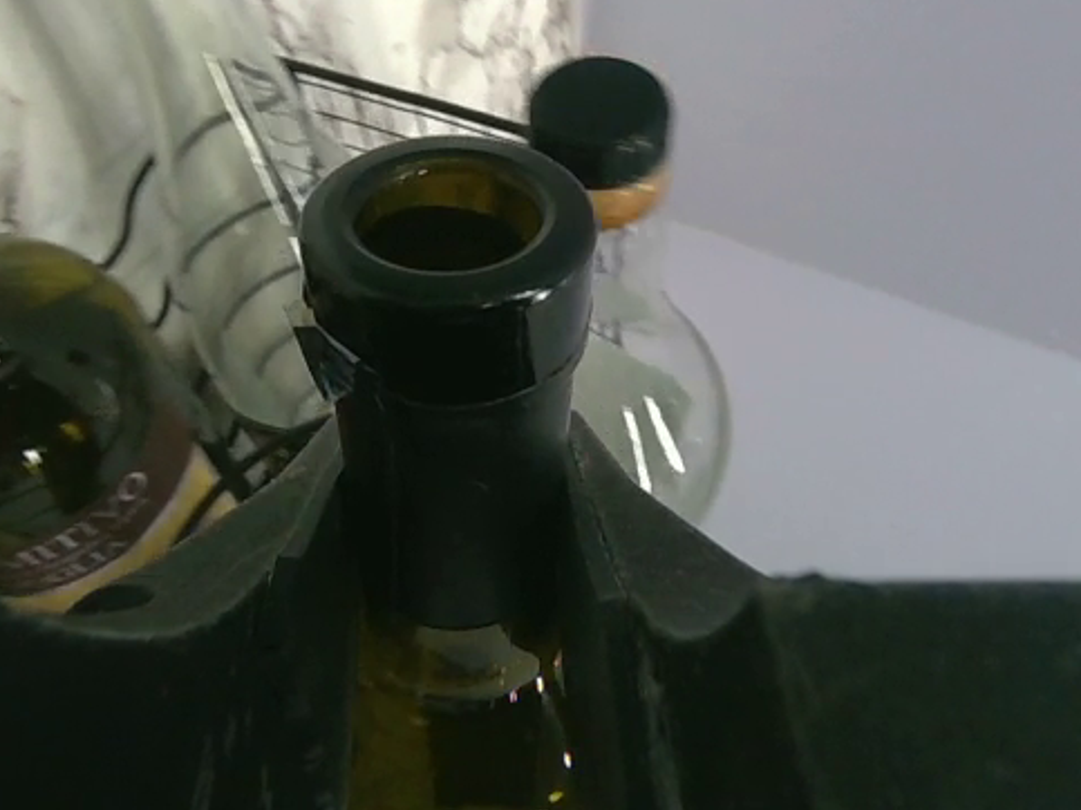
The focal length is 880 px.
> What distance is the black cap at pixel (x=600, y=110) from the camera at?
16.7 centimetres
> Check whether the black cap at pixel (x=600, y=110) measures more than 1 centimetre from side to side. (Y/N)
Y
